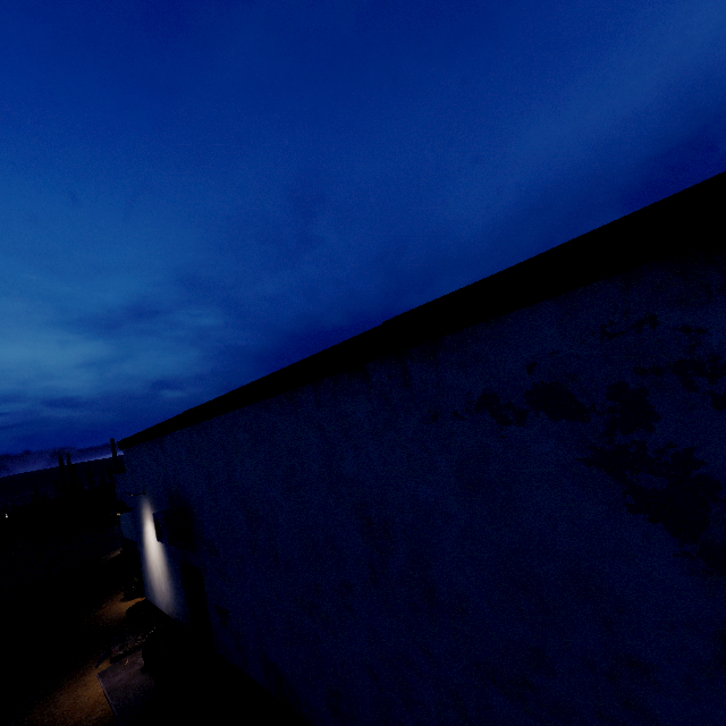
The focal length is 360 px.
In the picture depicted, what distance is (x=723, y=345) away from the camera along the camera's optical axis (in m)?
1.72

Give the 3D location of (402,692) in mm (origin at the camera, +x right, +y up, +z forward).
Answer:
(363, -3053, 3363)

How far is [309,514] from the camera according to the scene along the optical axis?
418 cm

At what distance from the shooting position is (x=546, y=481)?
232 centimetres

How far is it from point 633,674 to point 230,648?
6.22m

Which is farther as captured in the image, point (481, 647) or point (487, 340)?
point (481, 647)

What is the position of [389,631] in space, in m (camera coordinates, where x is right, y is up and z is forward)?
(0.25, -2.52, 3.41)

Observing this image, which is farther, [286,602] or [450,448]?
[286,602]

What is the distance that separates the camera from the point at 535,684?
247cm

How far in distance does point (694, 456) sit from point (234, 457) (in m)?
5.16

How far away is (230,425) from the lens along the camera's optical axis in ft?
17.7

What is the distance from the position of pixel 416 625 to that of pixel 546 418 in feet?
7.37

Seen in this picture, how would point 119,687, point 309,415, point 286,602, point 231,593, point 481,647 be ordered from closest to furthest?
point 481,647
point 309,415
point 286,602
point 231,593
point 119,687

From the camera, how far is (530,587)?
2449 mm

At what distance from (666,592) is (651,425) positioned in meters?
0.90

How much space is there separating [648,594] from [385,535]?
1.96m

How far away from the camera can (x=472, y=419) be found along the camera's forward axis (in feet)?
8.70

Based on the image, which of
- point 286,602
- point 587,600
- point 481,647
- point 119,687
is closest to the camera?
point 587,600

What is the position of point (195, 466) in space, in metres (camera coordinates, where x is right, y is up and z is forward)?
(-3.00, -1.86, 6.51)

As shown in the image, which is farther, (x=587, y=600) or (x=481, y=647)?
(x=481, y=647)

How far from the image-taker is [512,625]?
256cm

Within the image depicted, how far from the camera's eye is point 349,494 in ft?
12.0

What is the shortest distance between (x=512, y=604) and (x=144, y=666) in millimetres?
9429
